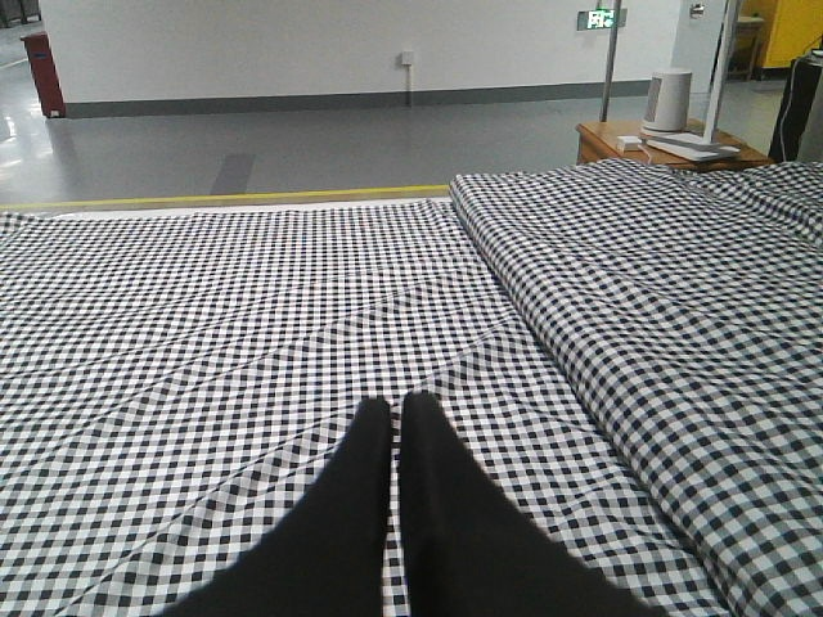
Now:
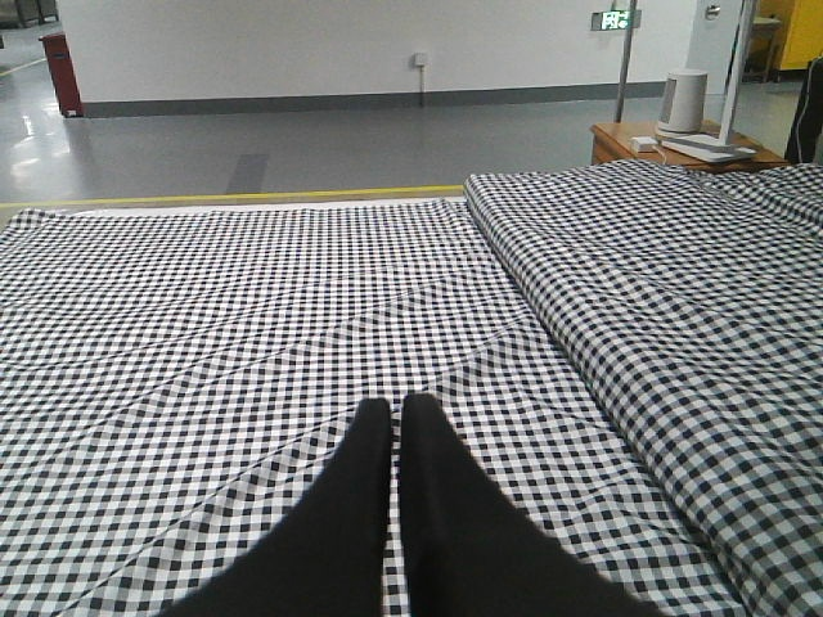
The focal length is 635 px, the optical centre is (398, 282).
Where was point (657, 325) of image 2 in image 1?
[643, 327]
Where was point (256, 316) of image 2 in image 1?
[239, 321]
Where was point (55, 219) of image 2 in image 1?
[34, 222]
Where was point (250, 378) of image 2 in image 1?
[231, 384]
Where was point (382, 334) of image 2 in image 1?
[367, 338]
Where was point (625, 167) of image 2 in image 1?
[610, 167]
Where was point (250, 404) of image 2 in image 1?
[231, 411]
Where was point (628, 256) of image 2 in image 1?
[613, 256]
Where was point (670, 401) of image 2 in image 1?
[655, 404]
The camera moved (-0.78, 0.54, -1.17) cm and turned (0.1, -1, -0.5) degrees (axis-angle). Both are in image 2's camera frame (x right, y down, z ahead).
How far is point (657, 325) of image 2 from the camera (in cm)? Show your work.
Same point in image 1: (643, 327)
Lens distortion: small
With the camera's turn undone = (643, 327) rotated by (-0.1, 1, 0.5) degrees = (655, 331)
Shift in y = 331 - 325 = 6 px, too small to triangulate
Estimated depth ≈ 84.6 cm
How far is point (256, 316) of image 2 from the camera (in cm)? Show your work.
Same point in image 1: (239, 321)
Lens distortion: small
With the camera's turn undone = (239, 321) rotated by (-0.1, 1, 0.5) degrees = (250, 321)
Shift in x = 250 - 256 = -6 px, too small to triangulate
Estimated depth ≈ 105.0 cm
